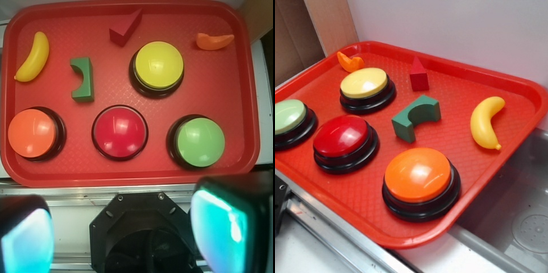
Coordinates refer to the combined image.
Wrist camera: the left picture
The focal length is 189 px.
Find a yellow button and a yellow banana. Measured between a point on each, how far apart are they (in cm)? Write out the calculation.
Yellow button: at (159, 65), depth ≈ 28.0 cm
Yellow banana: at (33, 55), depth ≈ 29.7 cm
Offset across the image ≈ 20.3 cm
Depth offset = 29.7 - 28.0 = 1.7 cm
Total distance = √(offset across the image² + depth offset²) = √(20.3² + 1.7²) = 20.4 cm
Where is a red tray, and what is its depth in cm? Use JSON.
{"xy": [123, 173], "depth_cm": 30.7}
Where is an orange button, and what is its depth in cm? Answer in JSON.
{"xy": [33, 132], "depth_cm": 27.4}
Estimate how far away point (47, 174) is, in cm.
30.7
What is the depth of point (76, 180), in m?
0.296
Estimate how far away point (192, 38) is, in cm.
31.9
